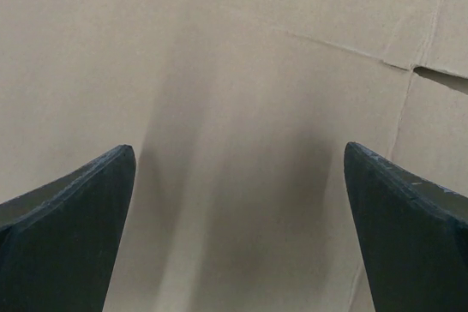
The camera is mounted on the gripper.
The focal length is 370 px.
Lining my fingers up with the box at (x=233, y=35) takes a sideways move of 0.2 centimeters left.
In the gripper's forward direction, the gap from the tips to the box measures 5.6 centimeters.
